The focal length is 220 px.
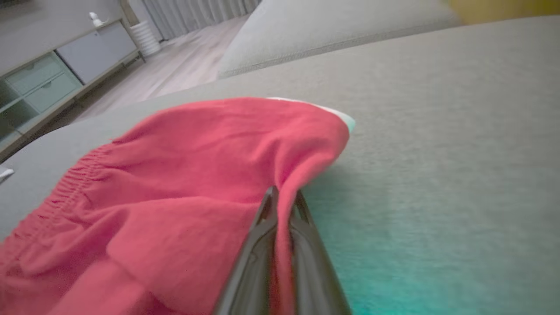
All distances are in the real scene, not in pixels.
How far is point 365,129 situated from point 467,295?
109 millimetres

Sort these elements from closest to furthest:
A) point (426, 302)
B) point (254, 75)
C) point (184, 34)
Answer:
point (426, 302)
point (254, 75)
point (184, 34)

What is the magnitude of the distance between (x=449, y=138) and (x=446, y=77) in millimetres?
80

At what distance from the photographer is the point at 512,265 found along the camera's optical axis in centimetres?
8.4

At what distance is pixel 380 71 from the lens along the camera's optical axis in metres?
0.206

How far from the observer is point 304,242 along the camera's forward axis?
7.0cm

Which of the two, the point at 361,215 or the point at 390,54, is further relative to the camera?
the point at 390,54

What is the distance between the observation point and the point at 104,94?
2.040 m

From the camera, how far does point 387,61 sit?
21.9 centimetres

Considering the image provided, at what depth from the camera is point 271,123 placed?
113 millimetres

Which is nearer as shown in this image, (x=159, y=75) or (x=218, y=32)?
(x=159, y=75)

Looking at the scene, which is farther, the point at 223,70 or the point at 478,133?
the point at 223,70

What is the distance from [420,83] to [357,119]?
7.0 centimetres

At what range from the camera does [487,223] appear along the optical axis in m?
0.096

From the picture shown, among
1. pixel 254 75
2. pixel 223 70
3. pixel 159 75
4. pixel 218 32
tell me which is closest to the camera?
pixel 254 75

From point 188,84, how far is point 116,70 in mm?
1711

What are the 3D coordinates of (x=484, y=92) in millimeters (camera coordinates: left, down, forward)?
(-149, -60, 151)

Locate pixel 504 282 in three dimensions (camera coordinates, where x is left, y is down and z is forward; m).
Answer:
(-0.090, 0.043, 0.081)

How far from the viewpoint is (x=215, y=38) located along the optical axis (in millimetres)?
2392

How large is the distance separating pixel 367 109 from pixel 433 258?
0.116m

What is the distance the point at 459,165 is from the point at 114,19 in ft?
10.449

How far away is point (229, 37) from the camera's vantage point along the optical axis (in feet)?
7.354

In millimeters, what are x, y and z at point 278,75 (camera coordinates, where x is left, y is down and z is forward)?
(2, -124, 265)
